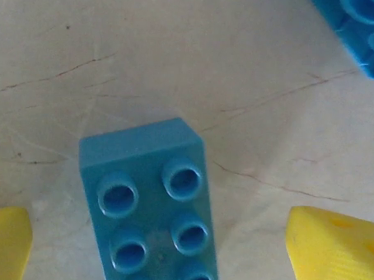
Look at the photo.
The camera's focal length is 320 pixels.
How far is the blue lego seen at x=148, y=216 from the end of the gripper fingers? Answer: About 1.3 centimeters.
